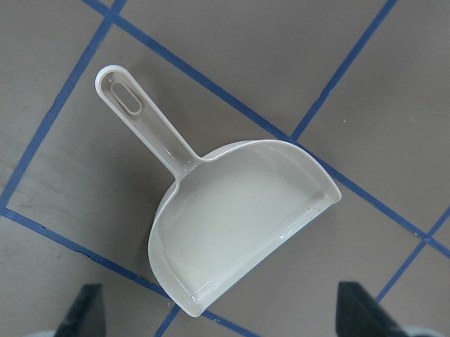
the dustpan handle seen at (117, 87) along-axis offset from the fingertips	25.8 cm
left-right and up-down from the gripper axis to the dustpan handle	left by 9.3 cm, up by 9.2 cm
